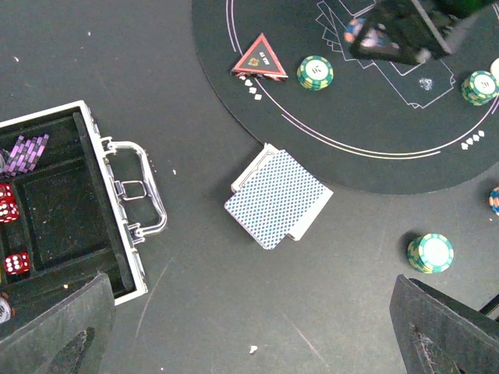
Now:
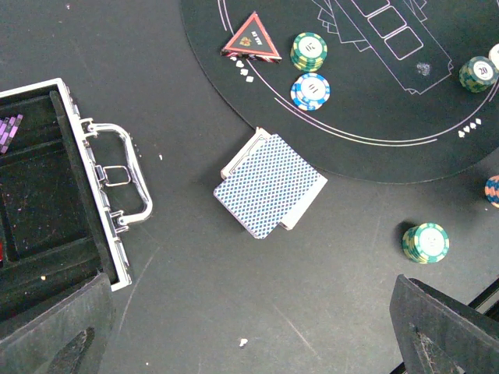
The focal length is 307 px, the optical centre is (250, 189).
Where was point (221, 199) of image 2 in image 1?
[231, 212]
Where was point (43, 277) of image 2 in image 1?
[65, 286]
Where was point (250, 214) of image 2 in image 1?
[259, 226]
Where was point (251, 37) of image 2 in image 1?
[259, 58]
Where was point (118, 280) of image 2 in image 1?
[135, 289]
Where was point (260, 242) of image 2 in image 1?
[268, 253]
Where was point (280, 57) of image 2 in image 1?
[287, 75]
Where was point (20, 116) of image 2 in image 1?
[46, 136]
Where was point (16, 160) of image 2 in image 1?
[42, 176]
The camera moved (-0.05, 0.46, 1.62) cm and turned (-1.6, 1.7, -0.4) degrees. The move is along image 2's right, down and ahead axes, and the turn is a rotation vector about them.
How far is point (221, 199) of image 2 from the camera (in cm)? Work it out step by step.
Match in image 1: (231, 212)
Lens distortion: small
Corrected for the turn = (231, 212) rotated by (1.6, -1.7, 0.4) degrees = (222, 203)
Shift in y = 203 - 199 = 4 px, too small to triangulate
Depth by eye: about 28.0 cm
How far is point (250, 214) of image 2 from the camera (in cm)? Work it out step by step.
Match in image 1: (259, 226)
Lens distortion: small
Corrected for the turn = (259, 226) rotated by (1.6, -1.7, 0.4) degrees = (250, 217)
Shift in y = 217 - 214 = 3 px, too small to triangulate
Depth by eye: about 28.2 cm
